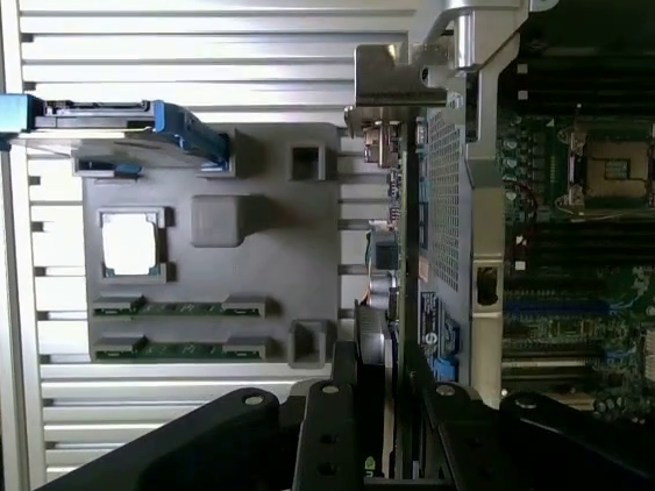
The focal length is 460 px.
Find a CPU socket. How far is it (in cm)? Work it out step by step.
Position in the image: (616, 158)
Endpoints: (614, 213), (615, 124)
Apparent size = √((615 - 614)² + (213 - 124)²) = 89 px
True size ≈ 7.4 cm
Depth = focal length × true size / apparent size = 460 × 7.4 / 89 = 38.2 cm
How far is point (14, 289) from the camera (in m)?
0.398
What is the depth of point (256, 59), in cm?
39.0
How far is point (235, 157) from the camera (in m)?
0.351
